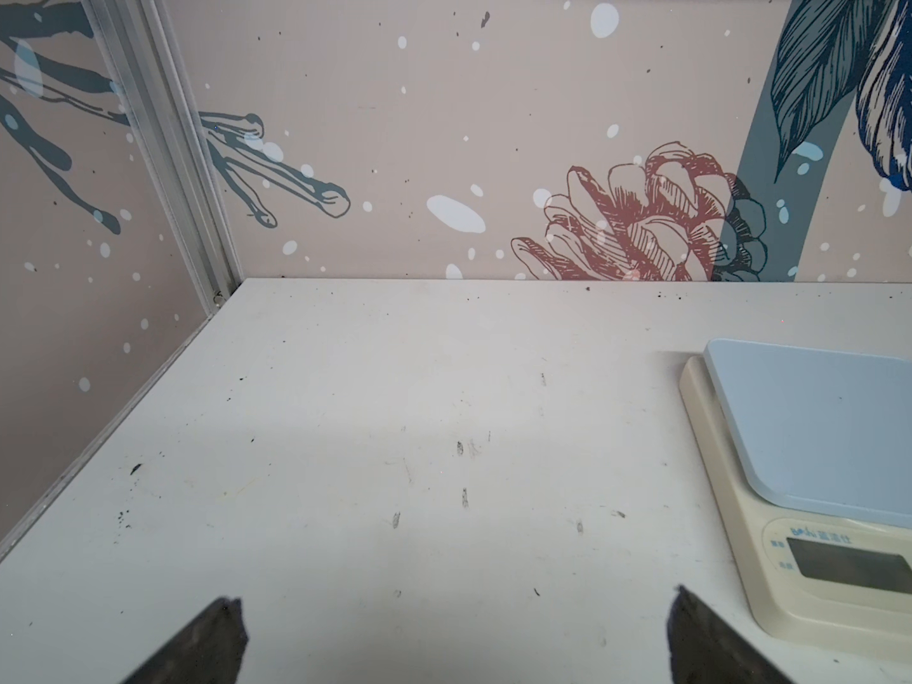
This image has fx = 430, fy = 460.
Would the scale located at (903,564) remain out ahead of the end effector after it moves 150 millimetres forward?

no

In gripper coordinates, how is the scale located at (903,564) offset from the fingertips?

Shift 7.9 inches right, 2.6 inches down and 2.7 inches forward.

